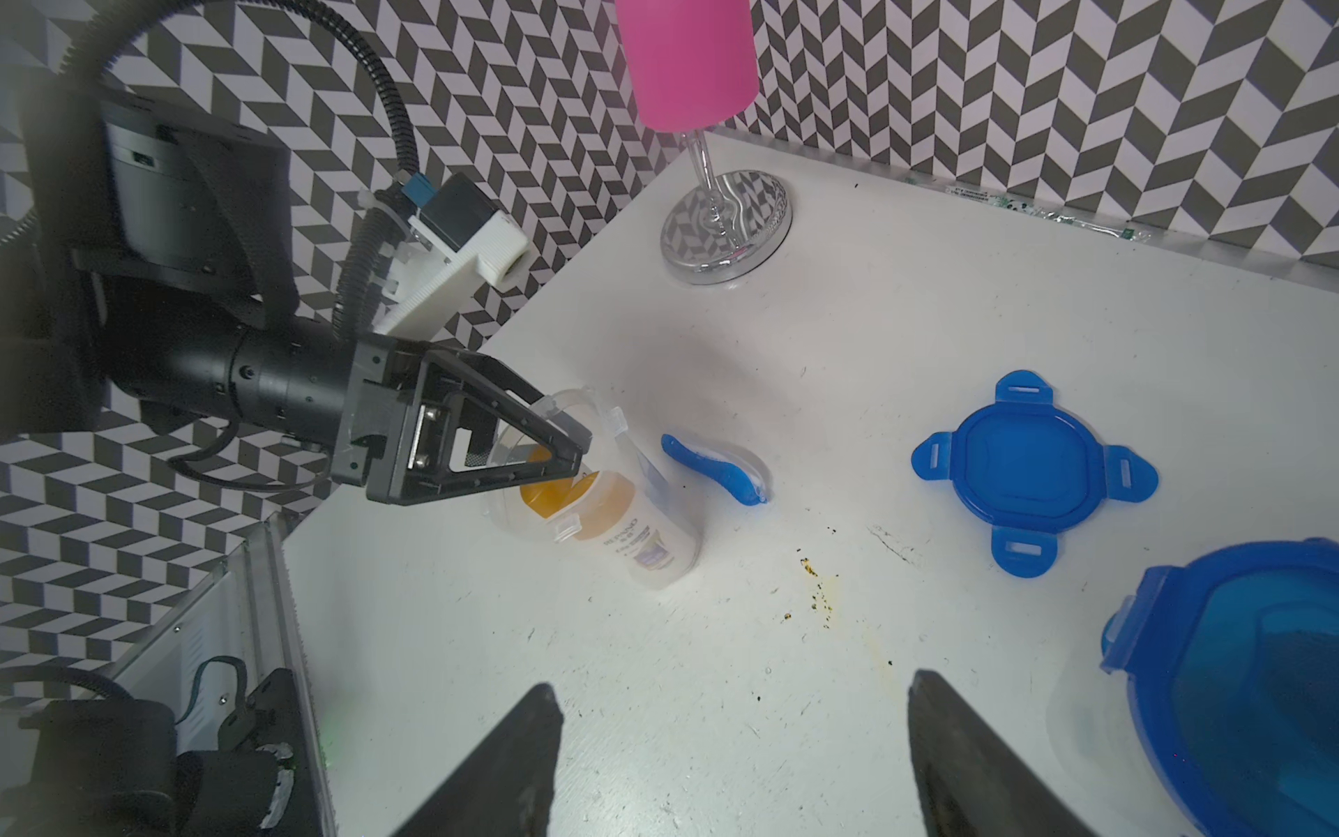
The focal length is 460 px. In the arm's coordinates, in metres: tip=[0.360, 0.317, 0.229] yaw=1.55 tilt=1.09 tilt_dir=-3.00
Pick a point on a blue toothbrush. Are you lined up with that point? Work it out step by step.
Blue toothbrush: at (717, 470)
Going straight down, the gripper lands at: (824, 756)
Gap right in the image ≈ -0.053 m
Gap up in the image ≈ 0.169 m
Image right, in the arm's axes = (cos(yaw), sin(yaw)) = (cos(1.55), sin(1.55)) = (0.021, 1.000)
Image up, in the arm's axes = (-sin(yaw), cos(yaw)) = (-1.000, 0.021)
Move = gap right × image right + gap up × image up = -0.053 × (0.021, 1.000) + 0.169 × (-1.000, 0.021) = (-0.170, -0.049) m
New position = tip + move = (0.360, 0.317) + (-0.170, -0.049) = (0.190, 0.268) m
Distance to move = √((-0.170)² + (-0.049)²) = 0.177 m
Lined up (within 0.02 m)? 0.177 ≥ 0.02, so no
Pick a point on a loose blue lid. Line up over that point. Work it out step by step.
Loose blue lid: at (1029, 470)
Going straight down, the gripper lands at: (824, 756)
Gap right in the image ≈ 0.147 m
Gap up in the image ≈ 0.141 m
Image right, in the arm's axes = (cos(yaw), sin(yaw)) = (cos(1.55), sin(1.55)) = (0.021, 1.000)
Image up, in the arm's axes = (-sin(yaw), cos(yaw)) = (-1.000, 0.021)
Move = gap right × image right + gap up × image up = 0.147 × (0.021, 1.000) + 0.141 × (-1.000, 0.021) = (-0.138, 0.150) m
New position = tip + move = (0.360, 0.317) + (-0.138, 0.150) = (0.222, 0.467) m
Distance to move = √((-0.138)² + 0.150²) = 0.204 m
Lined up to begin with (within 0.02 m)? 0.204 ≥ 0.02, so no
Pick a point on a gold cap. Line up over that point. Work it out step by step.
Gold cap: at (550, 496)
Going straight down, the gripper lands at: (824, 756)
Gap right in the image ≈ -0.122 m
Gap up in the image ≈ 0.109 m
Image right, in the arm's axes = (cos(yaw), sin(yaw)) = (cos(1.55), sin(1.55)) = (0.021, 1.000)
Image up, in the arm's axes = (-sin(yaw), cos(yaw)) = (-1.000, 0.021)
Move = gap right × image right + gap up × image up = -0.122 × (0.021, 1.000) + 0.109 × (-1.000, 0.021) = (-0.112, -0.120) m
New position = tip + move = (0.360, 0.317) + (-0.112, -0.120) = (0.248, 0.197) m
Distance to move = √((-0.112)² + (-0.120)²) = 0.164 m
Lined up to begin with (within 0.02 m)? 0.164 ≥ 0.02, so no
